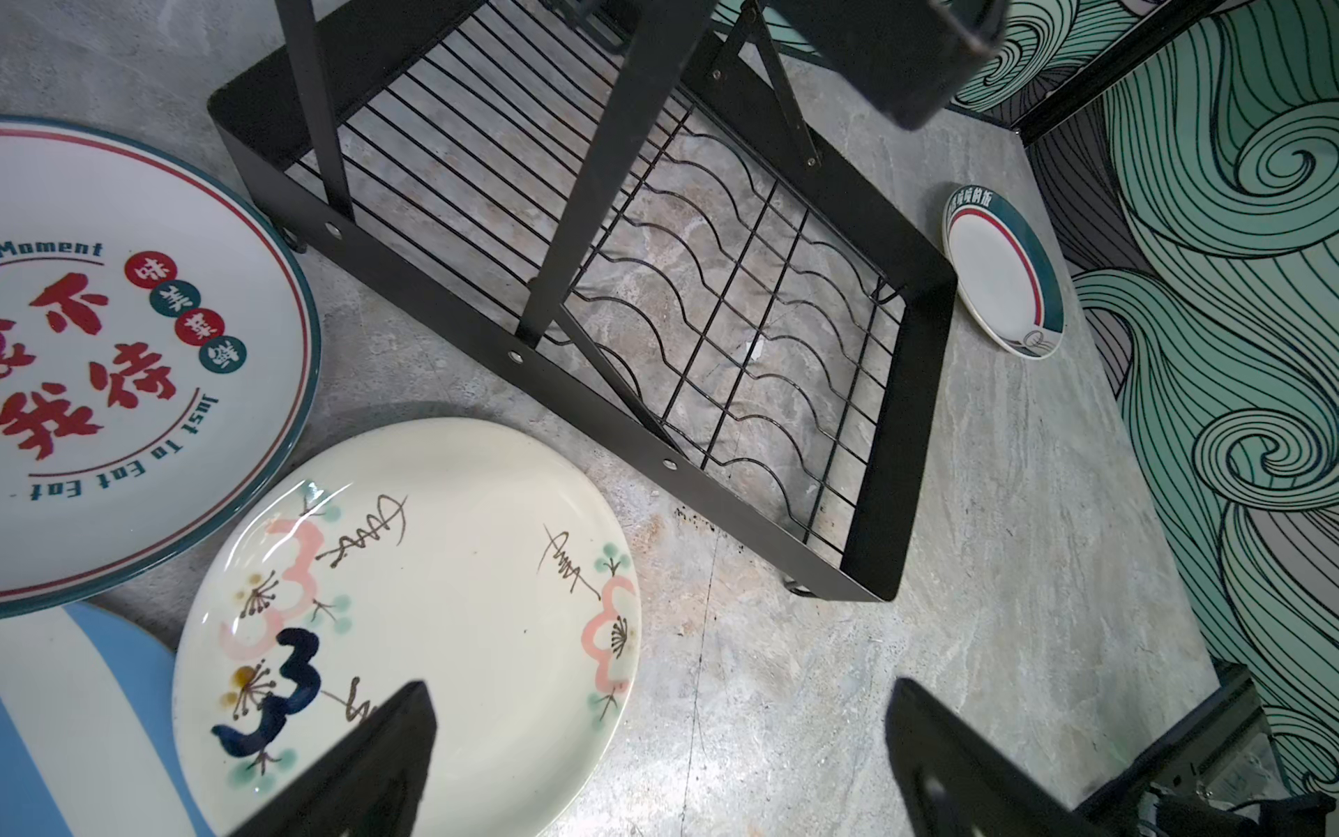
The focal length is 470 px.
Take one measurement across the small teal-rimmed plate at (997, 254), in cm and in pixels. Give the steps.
True size ≈ 20.0 cm
Edge pixels: (956, 191), (1047, 355)
Apparent size = sqrt((1047 - 956)^2 + (355 - 191)^2) = 188 px
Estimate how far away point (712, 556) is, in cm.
31.5
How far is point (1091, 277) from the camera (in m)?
0.672
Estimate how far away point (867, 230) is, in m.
0.397
